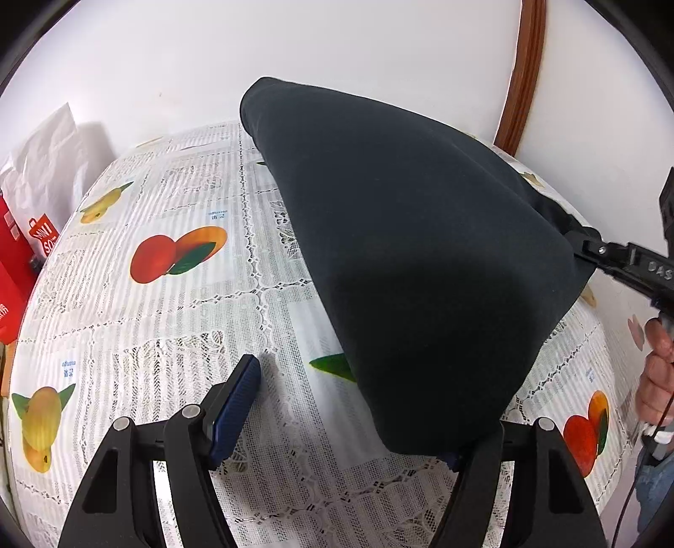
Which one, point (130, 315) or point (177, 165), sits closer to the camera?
point (130, 315)

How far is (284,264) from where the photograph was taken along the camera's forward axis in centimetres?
16.5

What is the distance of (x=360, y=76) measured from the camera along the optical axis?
1.268ft

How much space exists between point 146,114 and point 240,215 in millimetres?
399

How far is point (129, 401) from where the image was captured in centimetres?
9.6

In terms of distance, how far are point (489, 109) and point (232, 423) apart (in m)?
0.839

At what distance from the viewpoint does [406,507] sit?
0.267 feet

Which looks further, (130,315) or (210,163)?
(210,163)

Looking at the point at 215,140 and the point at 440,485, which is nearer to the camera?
the point at 440,485

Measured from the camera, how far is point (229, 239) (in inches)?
6.96

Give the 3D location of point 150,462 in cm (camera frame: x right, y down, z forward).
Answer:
(-6.1, 5.6, 5.6)

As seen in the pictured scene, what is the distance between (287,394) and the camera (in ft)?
0.368

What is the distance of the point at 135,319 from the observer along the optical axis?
12.7 cm

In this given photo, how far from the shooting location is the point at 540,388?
0.386 feet

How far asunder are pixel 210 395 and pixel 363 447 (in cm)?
6.7

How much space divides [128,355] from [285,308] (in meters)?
0.101

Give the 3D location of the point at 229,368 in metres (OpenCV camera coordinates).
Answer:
(-0.052, 0.038, 0.118)

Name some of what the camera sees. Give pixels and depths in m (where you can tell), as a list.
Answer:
- fruit-print tablecloth (169, 316): 0.132 m
- black garment (421, 253)
- white bag (46, 160)
- red shopping bag (25, 253)
